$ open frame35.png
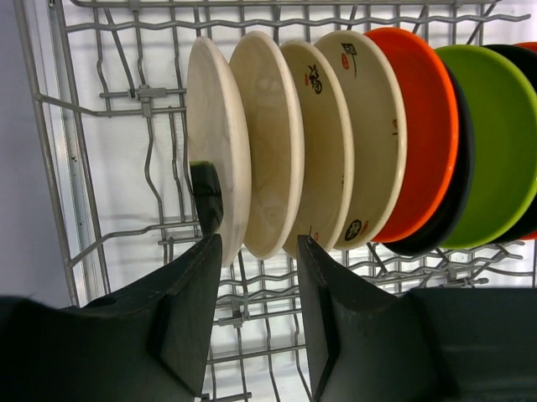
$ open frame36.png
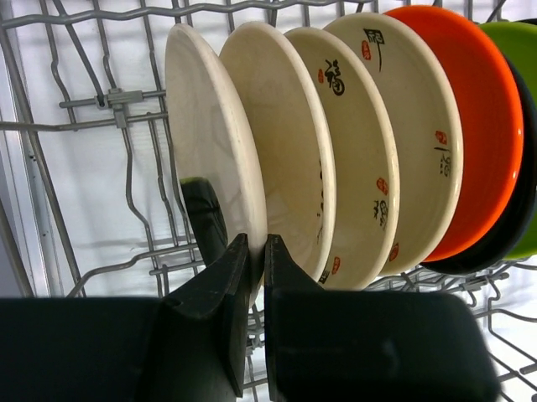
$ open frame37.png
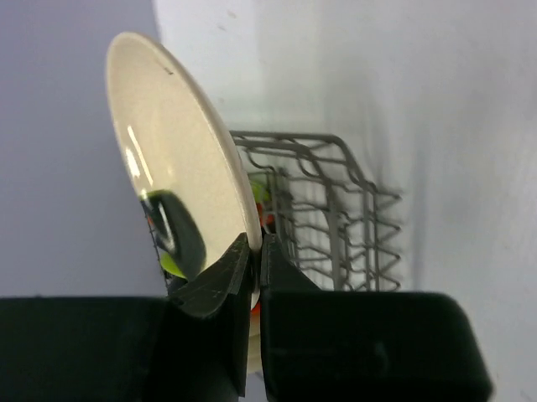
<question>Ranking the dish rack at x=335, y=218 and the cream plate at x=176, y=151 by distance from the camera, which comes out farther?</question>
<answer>In this photo, of the dish rack at x=335, y=218 and the cream plate at x=176, y=151, the more distant one is the dish rack.</answer>
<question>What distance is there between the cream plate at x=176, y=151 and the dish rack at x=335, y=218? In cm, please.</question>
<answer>The direct distance between the cream plate at x=176, y=151 and the dish rack at x=335, y=218 works out to 19.2 cm.</answer>
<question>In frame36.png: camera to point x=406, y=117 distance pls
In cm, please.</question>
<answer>Point x=406, y=117 appears at a camera distance of 15.1 cm.</answer>
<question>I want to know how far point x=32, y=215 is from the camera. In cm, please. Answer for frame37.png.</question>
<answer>Looking through the camera, point x=32, y=215 is about 47.1 cm away.</answer>
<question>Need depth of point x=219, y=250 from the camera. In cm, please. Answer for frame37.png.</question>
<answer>The camera sees point x=219, y=250 at a depth of 19.3 cm.</answer>
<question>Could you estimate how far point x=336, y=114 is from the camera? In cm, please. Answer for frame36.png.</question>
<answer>Point x=336, y=114 is at a depth of 15.8 cm.</answer>
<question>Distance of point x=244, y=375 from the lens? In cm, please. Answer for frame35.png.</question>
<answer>In camera coordinates, point x=244, y=375 has a depth of 33.3 cm.</answer>
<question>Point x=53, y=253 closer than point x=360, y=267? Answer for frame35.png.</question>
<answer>Yes</answer>
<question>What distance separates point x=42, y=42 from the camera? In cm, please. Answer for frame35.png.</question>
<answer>Relative to the camera, point x=42, y=42 sits at a depth of 24.5 cm.</answer>
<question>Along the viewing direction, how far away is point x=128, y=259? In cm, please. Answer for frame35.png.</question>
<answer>In camera coordinates, point x=128, y=259 has a depth of 29.5 cm.</answer>
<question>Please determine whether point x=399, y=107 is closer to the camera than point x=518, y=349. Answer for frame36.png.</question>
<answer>Yes</answer>
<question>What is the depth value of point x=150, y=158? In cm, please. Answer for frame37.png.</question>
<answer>Point x=150, y=158 has a depth from the camera of 21.4 cm.</answer>
